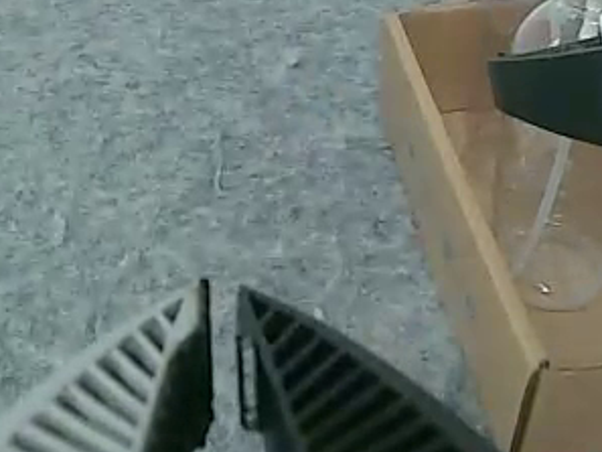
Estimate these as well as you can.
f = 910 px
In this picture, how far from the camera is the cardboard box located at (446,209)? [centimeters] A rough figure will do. The camera is 27 cm from the cardboard box located at (446,209).
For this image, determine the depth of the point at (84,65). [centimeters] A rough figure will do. Around 39 cm.
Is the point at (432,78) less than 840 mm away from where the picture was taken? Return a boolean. true
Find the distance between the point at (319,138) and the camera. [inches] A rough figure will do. 14 in.
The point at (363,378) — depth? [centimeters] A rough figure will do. It's roughly 11 cm from the lens.
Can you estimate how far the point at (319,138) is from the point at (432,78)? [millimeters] 50 mm or so.
